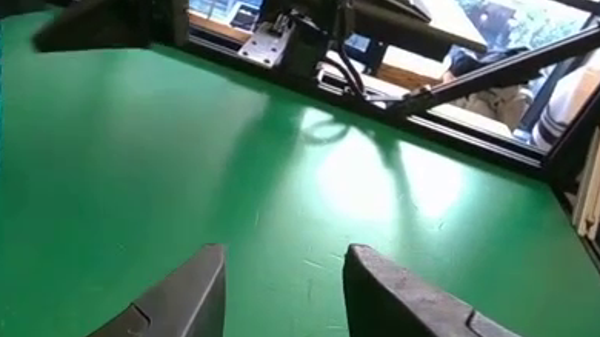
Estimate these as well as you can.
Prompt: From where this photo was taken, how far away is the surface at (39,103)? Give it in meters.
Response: It's 0.446 m away.

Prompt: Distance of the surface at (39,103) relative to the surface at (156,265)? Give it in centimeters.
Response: Around 22.4 cm.

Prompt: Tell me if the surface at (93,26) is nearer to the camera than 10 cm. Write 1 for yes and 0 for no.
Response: 0

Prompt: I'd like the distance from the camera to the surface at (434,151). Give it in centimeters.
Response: I'd say 69.0 cm.

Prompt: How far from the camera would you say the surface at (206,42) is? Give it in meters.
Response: I'd say 0.689 m.

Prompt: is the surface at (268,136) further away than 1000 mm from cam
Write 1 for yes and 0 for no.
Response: 0

